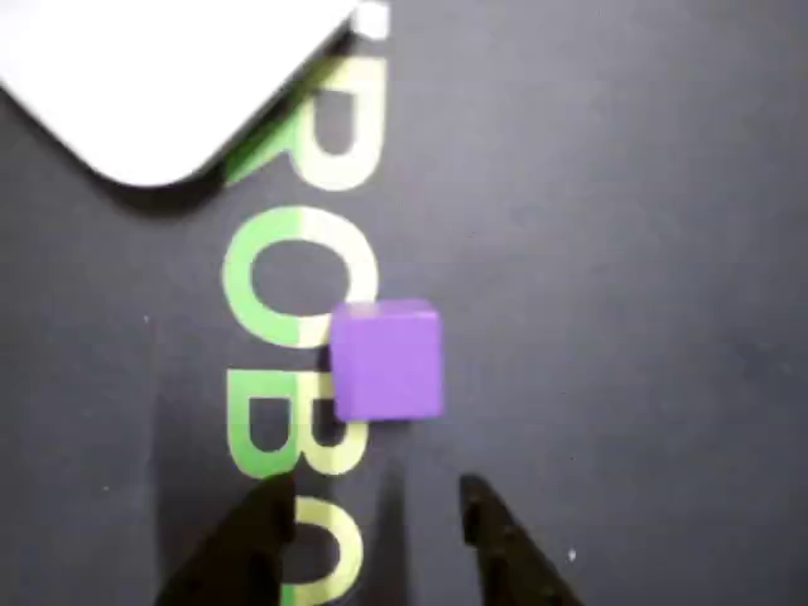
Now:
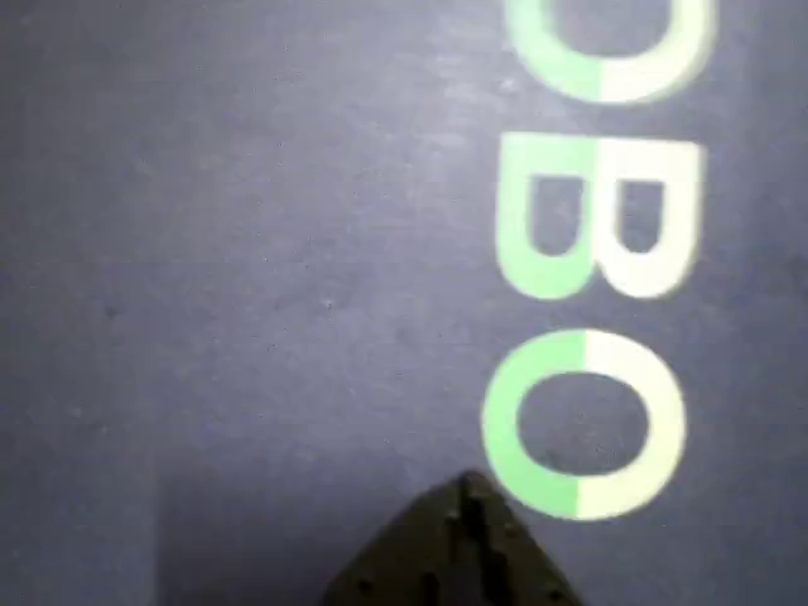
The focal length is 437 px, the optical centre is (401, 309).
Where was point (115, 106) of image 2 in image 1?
out of view
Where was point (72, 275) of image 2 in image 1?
out of view
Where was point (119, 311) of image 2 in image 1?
out of view
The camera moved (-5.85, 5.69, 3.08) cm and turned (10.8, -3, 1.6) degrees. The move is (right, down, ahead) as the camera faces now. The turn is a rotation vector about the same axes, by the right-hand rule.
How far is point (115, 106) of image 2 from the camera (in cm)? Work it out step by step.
Match in image 1: out of view, so can't triangulate
Depth ≈ 7.9 cm
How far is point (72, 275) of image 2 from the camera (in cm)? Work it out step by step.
Match in image 1: out of view, so can't triangulate
Depth ≈ 7.9 cm
